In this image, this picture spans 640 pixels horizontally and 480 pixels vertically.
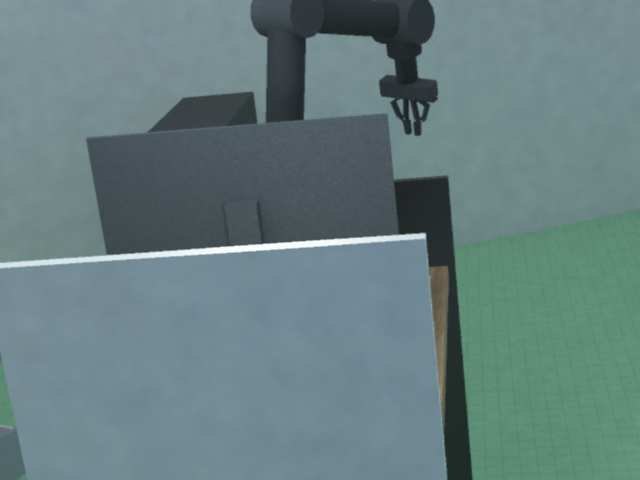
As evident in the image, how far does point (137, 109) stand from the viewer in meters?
4.49

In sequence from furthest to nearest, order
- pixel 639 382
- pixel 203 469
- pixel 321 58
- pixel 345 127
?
pixel 321 58, pixel 639 382, pixel 345 127, pixel 203 469

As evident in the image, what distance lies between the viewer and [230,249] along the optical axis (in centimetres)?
152.3

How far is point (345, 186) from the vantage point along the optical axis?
1.99 m

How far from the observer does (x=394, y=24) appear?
2.35m

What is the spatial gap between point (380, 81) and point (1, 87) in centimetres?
225.6

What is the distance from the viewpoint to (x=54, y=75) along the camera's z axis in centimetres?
437.1

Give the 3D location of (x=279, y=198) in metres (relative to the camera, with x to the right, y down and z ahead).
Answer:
(-0.069, -0.070, 2.015)

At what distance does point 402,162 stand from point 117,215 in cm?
286.5

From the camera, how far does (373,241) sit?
149.0 cm

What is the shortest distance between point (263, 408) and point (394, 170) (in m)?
3.31

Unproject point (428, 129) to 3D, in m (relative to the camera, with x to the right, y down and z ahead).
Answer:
(0.439, -0.448, 4.825)

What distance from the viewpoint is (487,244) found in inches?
196.19

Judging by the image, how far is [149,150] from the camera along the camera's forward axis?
201.9 centimetres

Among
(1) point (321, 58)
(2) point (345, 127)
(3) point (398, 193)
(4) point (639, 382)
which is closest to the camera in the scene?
(2) point (345, 127)

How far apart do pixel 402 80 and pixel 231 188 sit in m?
0.59

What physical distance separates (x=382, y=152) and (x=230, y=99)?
2.22 metres

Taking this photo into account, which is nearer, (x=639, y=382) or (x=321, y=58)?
(x=639, y=382)

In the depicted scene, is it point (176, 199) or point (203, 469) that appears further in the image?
point (176, 199)

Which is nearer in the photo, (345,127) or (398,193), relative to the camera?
(345,127)

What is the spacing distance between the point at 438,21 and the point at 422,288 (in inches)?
132.19

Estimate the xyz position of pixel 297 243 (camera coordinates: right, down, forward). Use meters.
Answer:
(-0.029, 0.004, 1.516)

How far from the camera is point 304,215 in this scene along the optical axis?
6.624 feet
